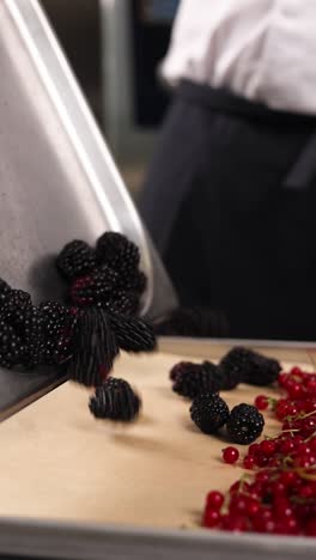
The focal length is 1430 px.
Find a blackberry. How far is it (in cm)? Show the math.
Pixel: (92, 347)
Edge pixels: (89, 385), (96, 309)
Span in pixels = √((96 - 89)² + (385 - 309)²) = 76 px
True span ≈ 3.3 cm
Distance from the camera = focal length × true span / span in pixels = 1430 × 3.3 / 76 = 62.1 cm
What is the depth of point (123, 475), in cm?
59.0
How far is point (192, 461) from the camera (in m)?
0.608
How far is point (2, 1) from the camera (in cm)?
70.0
